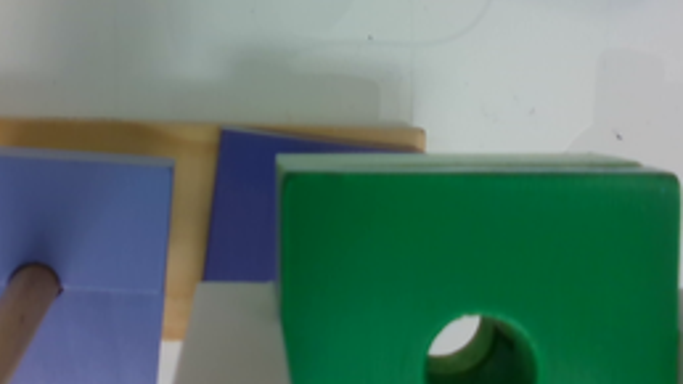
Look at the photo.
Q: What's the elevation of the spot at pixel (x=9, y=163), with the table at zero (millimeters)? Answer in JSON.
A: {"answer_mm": 87}
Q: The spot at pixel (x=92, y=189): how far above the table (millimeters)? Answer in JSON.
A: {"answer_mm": 87}
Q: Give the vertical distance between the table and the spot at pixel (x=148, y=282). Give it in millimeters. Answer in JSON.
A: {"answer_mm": 87}
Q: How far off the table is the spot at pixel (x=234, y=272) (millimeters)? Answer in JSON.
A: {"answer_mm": 35}
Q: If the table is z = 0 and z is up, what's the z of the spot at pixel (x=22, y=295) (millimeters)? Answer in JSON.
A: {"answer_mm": 112}
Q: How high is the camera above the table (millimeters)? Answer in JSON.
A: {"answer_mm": 331}
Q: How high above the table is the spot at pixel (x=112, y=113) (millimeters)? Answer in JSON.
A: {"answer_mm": 0}
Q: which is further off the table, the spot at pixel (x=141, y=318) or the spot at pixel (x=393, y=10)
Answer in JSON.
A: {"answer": "spot at pixel (x=141, y=318)"}
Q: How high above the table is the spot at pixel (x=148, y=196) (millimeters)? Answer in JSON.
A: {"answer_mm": 87}
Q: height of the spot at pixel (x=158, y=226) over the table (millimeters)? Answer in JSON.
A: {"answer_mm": 88}
